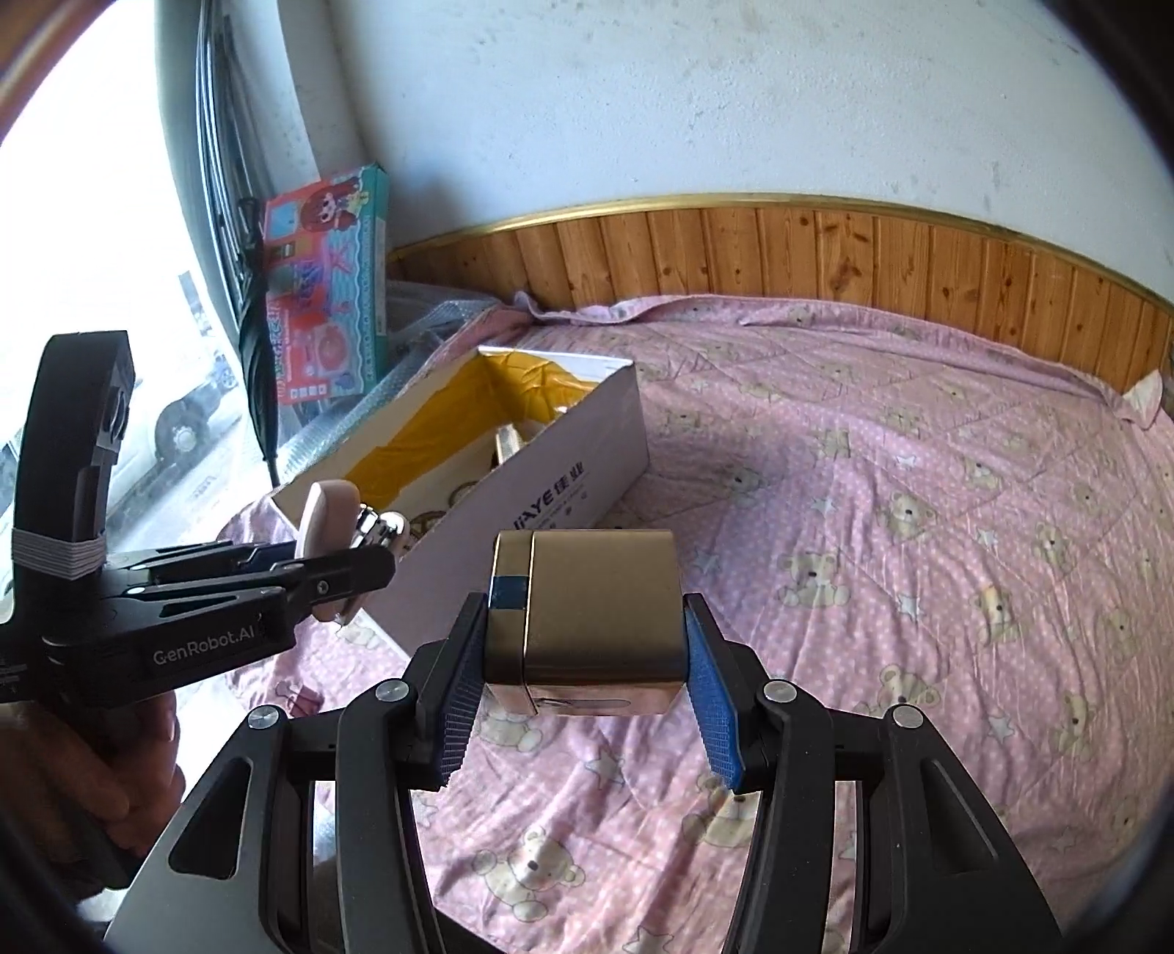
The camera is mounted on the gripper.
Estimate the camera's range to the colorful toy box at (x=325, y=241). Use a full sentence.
The depth at the colorful toy box at (x=325, y=241) is 28.1 inches.
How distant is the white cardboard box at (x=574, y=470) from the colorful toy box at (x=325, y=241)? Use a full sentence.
The Euclidean distance from the colorful toy box at (x=325, y=241) to the white cardboard box at (x=574, y=470) measures 31.0 inches.
